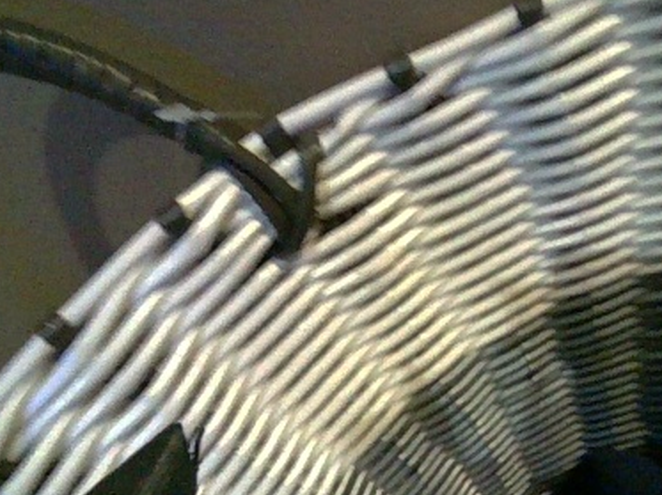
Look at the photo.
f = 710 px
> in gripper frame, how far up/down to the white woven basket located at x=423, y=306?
down: 5 centimeters
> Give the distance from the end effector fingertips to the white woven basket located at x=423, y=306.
13 centimeters
